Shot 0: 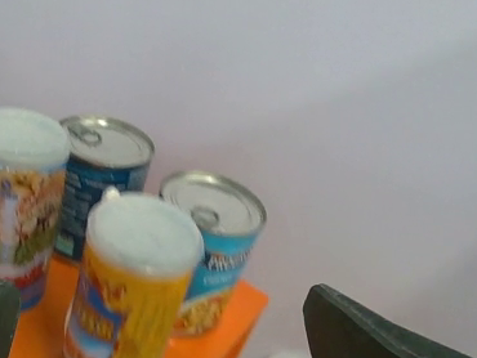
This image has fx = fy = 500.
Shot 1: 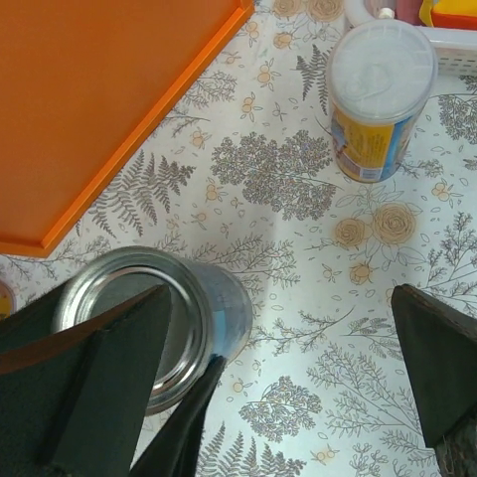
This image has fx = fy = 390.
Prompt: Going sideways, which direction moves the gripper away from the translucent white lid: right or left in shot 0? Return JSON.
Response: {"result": "right"}

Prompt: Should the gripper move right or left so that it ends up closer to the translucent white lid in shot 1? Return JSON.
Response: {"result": "right"}

